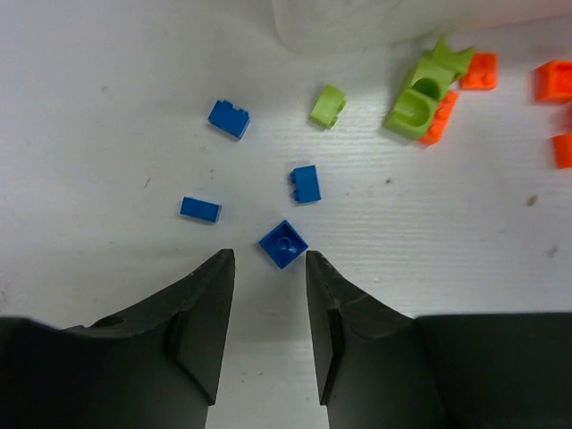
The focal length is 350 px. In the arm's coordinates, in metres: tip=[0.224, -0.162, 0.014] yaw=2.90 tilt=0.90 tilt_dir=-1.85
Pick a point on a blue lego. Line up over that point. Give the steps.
Blue lego: at (282, 243)
Where the gripper would land: (274, 255)
Error right in the image ≈ 0.004 m
Error up in the image ≈ 0.005 m
Image right, in the arm's axes = (cos(yaw), sin(yaw)) = (cos(2.90), sin(2.90)) = (-0.971, 0.239)
Image up, in the arm's axes = (-sin(yaw), cos(yaw)) = (-0.239, -0.971)
Move = error right · image right + error up · image up = 0.004 · (-0.971, 0.239) + 0.005 · (-0.239, -0.971) = (-0.005, -0.004) m
New position = tip + move = (0.224, -0.162) + (-0.005, -0.004) = (0.219, -0.166) m
Length of the move = √((-0.005)² + (-0.004)²) = 0.006 m
Lined up already (within 0.02 m)? 0.006 < 0.02, so yes
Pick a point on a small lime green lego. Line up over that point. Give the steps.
Small lime green lego: at (331, 103)
Where the gripper would land: (274, 255)
Error right in the image ≈ 0.026 m
Error up in the image ≈ 0.067 m
Image right, in the arm's axes = (cos(yaw), sin(yaw)) = (cos(2.90), sin(2.90)) = (-0.971, 0.239)
Image up, in the arm's axes = (-sin(yaw), cos(yaw)) = (-0.239, -0.971)
Move = error right · image right + error up · image up = 0.026 · (-0.971, 0.239) + 0.067 · (-0.239, -0.971) = (-0.041, -0.059) m
New position = tip + move = (0.224, -0.162) + (-0.041, -0.059) = (0.183, -0.221) m
Length of the move = √((-0.041)² + (-0.059)²) = 0.072 m
Lined up already (within 0.02 m)? 0.072 ≥ 0.02, so no
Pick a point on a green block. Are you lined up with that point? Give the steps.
Green block: at (409, 118)
Where the gripper would land: (274, 255)
Error right in the image ≈ 0.060 m
Error up in the image ≈ 0.060 m
Image right, in the arm's axes = (cos(yaw), sin(yaw)) = (cos(2.90), sin(2.90)) = (-0.971, 0.239)
Image up, in the arm's axes = (-sin(yaw), cos(yaw)) = (-0.239, -0.971)
Move = error right · image right + error up · image up = 0.060 · (-0.971, 0.239) + 0.060 · (-0.239, -0.971) = (-0.073, -0.044) m
New position = tip + move = (0.224, -0.162) + (-0.073, -0.044) = (0.151, -0.206) m
Length of the move = √((-0.073)² + (-0.044)²) = 0.085 m
Lined up (within 0.02 m)? 0.085 ≥ 0.02, so no
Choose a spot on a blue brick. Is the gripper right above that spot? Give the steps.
Blue brick: at (197, 209)
Where the gripper would land: (274, 255)
Error right in the image ≈ -0.032 m
Error up in the image ≈ 0.021 m
Image right, in the arm's axes = (cos(yaw), sin(yaw)) = (cos(2.90), sin(2.90)) = (-0.971, 0.239)
Image up, in the arm's axes = (-sin(yaw), cos(yaw)) = (-0.239, -0.971)
Move = error right · image right + error up · image up = -0.032 · (-0.971, 0.239) + 0.021 · (-0.239, -0.971) = (0.026, -0.028) m
New position = tip + move = (0.224, -0.162) + (0.026, -0.028) = (0.250, -0.190) m
Length of the move = √(0.026² + (-0.028)²) = 0.038 m
Lined up (within 0.02 m)? 0.038 ≥ 0.02, so no
